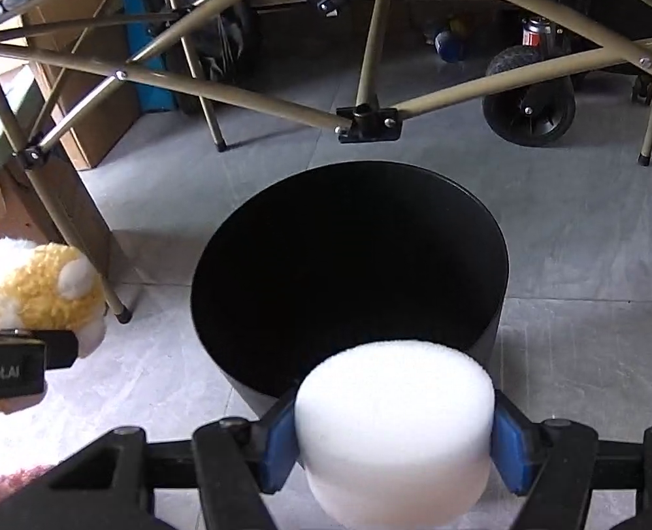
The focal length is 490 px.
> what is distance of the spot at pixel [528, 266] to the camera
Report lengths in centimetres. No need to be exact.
The distance between the lens and the spot at pixel [528, 266] is 64 cm.
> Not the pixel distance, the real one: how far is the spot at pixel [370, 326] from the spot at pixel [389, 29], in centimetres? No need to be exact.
A straight line from the spot at pixel [370, 326] to the spot at pixel [389, 29] would be 105 cm long.
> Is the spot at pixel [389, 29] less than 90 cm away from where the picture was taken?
no
